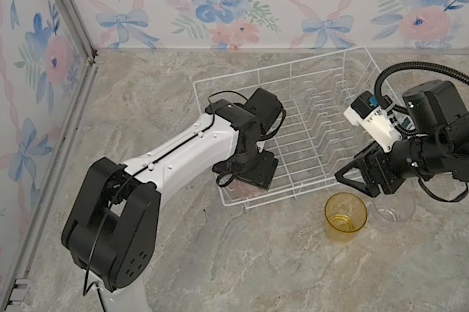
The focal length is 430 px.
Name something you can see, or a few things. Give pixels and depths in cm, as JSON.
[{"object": "yellow glass cup", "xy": [345, 214], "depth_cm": 91.2}]
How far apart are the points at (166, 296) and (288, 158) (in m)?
0.387
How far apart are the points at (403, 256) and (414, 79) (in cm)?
49.4
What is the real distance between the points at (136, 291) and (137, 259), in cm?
10.9
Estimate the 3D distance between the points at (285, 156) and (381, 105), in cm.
40.7
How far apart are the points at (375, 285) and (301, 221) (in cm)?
19.0
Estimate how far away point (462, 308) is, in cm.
81.0
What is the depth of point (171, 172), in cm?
52.3
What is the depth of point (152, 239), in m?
0.506
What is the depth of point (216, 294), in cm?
82.4
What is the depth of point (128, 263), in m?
0.477
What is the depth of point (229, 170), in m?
0.807
